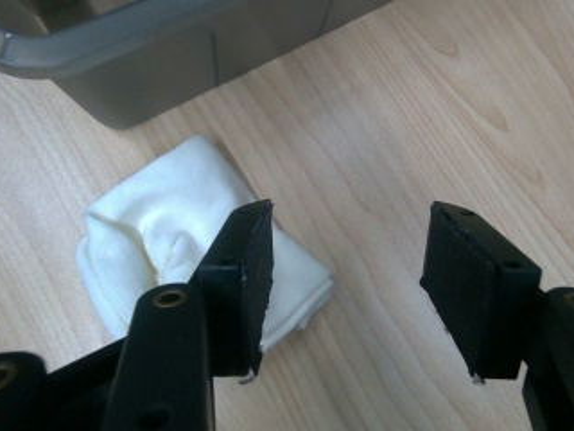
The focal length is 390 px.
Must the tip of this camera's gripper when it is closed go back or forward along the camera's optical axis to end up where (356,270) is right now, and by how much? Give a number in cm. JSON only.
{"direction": "forward", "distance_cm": 7.5}

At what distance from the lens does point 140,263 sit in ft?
0.488

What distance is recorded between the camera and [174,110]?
0.622 feet

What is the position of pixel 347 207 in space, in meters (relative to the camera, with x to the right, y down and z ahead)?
(0.030, -0.004, 0.191)

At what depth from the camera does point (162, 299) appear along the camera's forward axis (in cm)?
7.2

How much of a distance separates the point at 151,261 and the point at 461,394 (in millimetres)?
156

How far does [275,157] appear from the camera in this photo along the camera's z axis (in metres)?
0.191

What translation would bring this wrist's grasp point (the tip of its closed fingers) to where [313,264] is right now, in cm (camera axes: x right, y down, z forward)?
(-0.4, 1.3, 5.9)

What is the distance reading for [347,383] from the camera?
17.7 cm

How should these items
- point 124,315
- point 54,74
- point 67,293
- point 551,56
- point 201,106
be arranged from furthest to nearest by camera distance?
1. point 551,56
2. point 201,106
3. point 67,293
4. point 124,315
5. point 54,74

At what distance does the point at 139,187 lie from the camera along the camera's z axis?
0.498ft

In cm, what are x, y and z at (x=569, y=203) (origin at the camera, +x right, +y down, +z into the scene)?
(15.7, -0.6, 20.6)

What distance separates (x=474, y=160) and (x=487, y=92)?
0.042 m

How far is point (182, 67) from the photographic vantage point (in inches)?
6.07

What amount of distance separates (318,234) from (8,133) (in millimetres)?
146

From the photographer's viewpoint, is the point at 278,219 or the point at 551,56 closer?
the point at 278,219

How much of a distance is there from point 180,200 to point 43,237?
0.067m

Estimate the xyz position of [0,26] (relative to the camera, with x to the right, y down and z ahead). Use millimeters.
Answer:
(-76, -50, 108)

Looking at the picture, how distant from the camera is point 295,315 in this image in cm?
16.0

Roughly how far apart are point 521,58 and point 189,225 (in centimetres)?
20.8

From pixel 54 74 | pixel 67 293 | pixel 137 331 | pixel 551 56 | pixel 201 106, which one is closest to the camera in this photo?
pixel 137 331

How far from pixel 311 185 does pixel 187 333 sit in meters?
0.136

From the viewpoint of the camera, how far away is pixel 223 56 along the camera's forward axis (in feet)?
0.540

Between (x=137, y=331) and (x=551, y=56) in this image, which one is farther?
(x=551, y=56)

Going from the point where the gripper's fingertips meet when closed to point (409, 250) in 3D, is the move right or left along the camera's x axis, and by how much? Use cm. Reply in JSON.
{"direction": "right", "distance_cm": 4.6}

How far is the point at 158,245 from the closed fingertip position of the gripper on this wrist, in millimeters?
78
